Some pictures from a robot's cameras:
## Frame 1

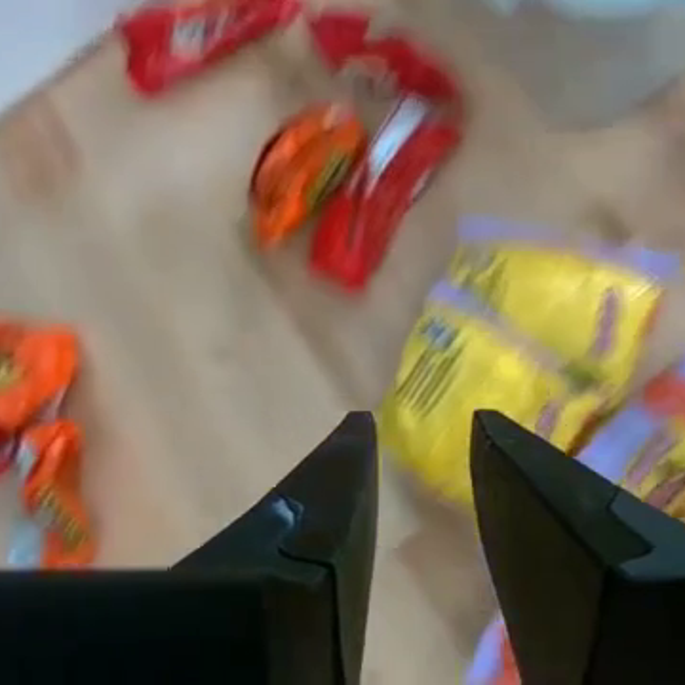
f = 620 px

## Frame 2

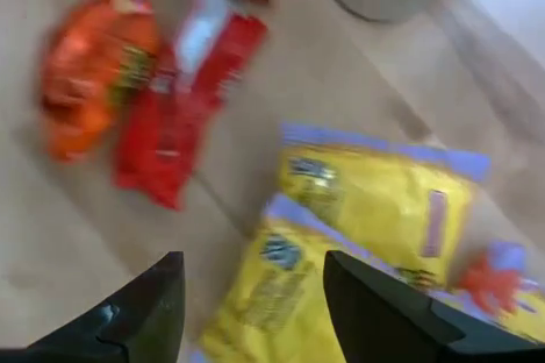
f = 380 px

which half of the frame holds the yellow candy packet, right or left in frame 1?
right
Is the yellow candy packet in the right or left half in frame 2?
right
